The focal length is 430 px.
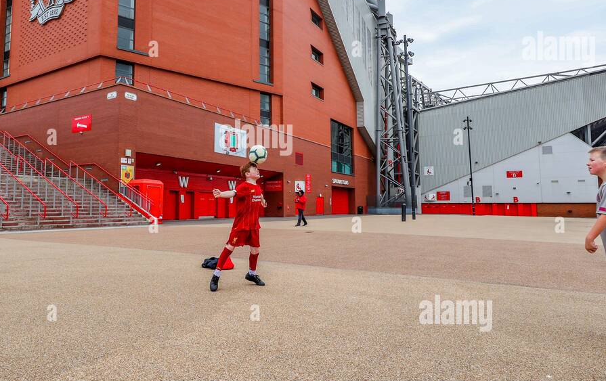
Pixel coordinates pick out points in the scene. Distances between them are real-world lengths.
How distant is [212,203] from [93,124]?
1020 cm

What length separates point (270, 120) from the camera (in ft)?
103

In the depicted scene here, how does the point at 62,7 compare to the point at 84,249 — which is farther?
the point at 62,7

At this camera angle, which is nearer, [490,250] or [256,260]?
[256,260]

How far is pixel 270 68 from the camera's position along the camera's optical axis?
1256 inches

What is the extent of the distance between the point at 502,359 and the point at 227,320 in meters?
2.15

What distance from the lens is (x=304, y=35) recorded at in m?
35.8

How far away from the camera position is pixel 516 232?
53.8 feet

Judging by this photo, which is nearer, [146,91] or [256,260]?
[256,260]

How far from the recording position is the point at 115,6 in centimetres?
2312

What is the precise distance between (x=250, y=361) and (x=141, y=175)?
909 inches

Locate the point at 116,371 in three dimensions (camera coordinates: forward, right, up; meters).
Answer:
(2.60, -1.16, -1.12)

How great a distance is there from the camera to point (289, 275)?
6.29 m

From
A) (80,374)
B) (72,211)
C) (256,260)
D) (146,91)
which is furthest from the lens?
(146,91)

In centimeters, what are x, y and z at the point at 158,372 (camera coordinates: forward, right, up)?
(261, -89, -112)

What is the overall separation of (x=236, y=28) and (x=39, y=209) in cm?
1900

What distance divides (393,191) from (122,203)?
34.8m

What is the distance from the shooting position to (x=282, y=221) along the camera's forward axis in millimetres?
24589

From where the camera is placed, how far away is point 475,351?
10.8ft

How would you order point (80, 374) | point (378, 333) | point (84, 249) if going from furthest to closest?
point (84, 249) → point (378, 333) → point (80, 374)

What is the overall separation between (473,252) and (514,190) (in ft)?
121

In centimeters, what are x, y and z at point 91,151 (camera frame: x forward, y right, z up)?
(2118, -1098, 203)

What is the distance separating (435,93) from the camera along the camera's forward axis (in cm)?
5142
